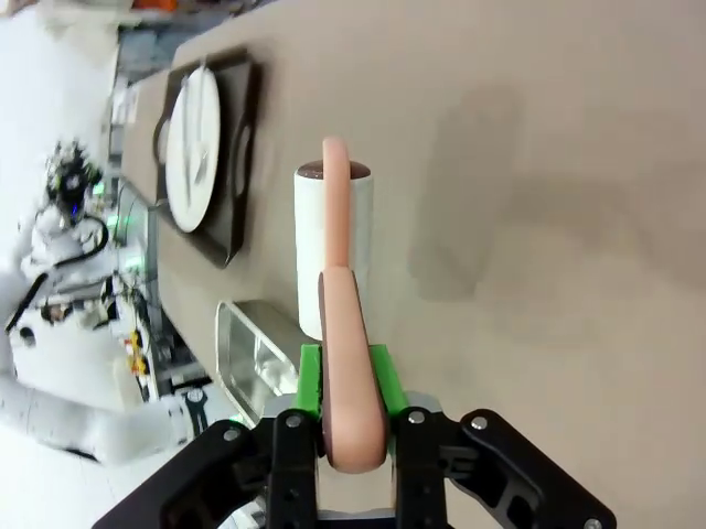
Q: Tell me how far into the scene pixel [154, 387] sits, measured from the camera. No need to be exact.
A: 185 centimetres
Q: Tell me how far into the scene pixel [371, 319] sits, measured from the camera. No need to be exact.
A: 34 centimetres
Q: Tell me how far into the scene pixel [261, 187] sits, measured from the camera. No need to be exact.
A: 46 centimetres
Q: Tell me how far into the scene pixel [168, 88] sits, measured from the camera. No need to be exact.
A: 67 centimetres
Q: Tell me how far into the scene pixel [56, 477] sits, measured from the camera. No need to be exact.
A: 204 centimetres
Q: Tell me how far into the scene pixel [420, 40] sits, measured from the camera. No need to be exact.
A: 27 centimetres
